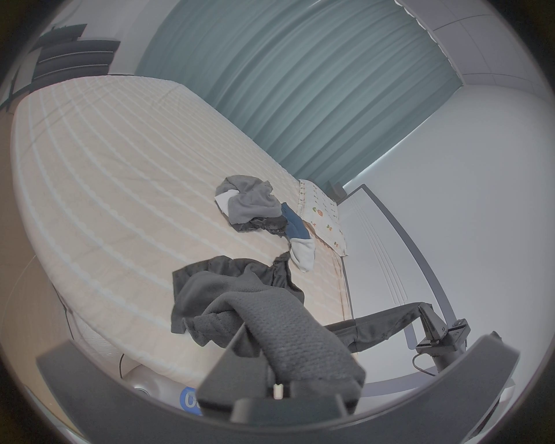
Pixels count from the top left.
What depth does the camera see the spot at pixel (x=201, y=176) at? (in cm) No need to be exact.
52cm
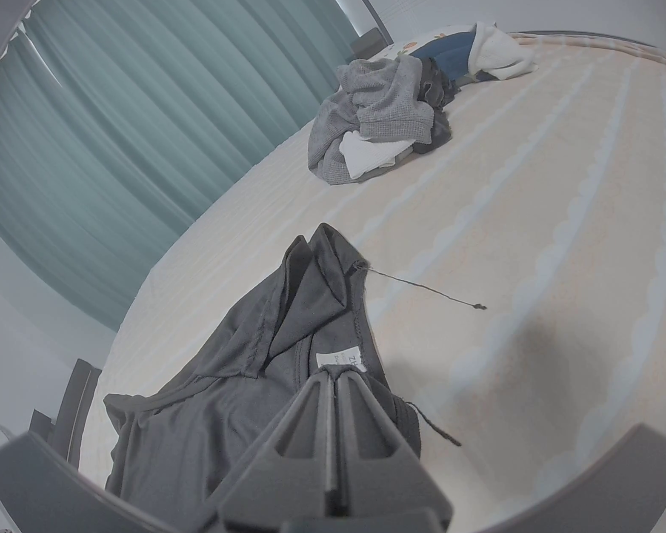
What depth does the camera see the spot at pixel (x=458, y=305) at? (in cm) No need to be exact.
13cm
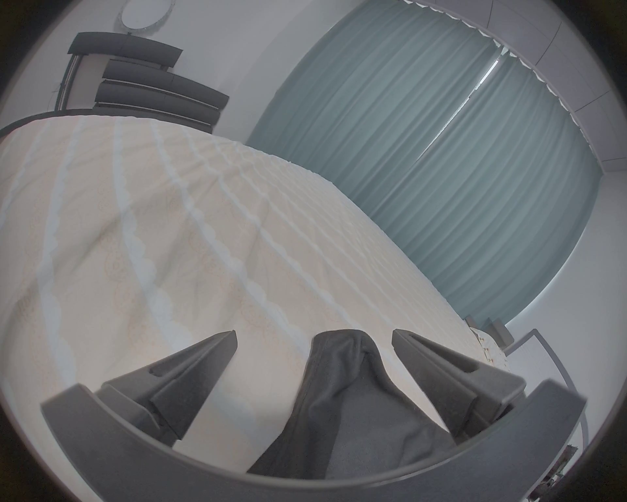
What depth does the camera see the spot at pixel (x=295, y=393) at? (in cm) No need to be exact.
10cm
